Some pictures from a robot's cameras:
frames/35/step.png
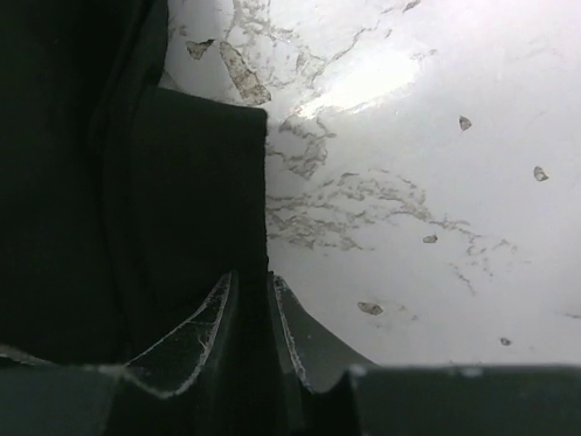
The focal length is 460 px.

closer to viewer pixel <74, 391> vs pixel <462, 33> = pixel <74, 391>
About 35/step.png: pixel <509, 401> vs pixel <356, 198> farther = pixel <356, 198>
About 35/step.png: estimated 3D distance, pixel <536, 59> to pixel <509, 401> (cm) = 11.2
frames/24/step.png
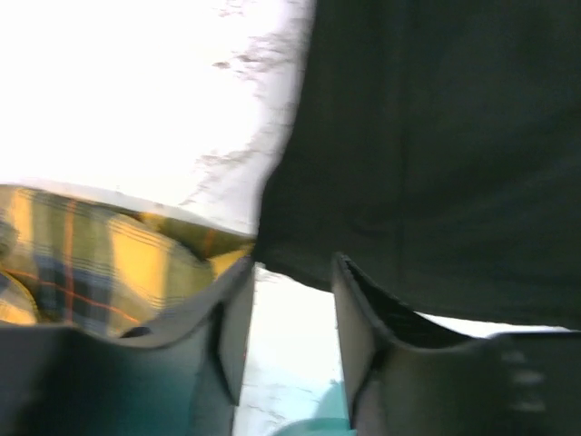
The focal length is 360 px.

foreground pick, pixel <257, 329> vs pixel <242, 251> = pixel <242, 251>
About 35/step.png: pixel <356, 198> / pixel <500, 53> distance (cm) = 5.4
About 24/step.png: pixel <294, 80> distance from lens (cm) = 22.3
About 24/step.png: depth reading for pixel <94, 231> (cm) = 26.3
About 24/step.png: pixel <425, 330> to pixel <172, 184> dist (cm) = 23.5
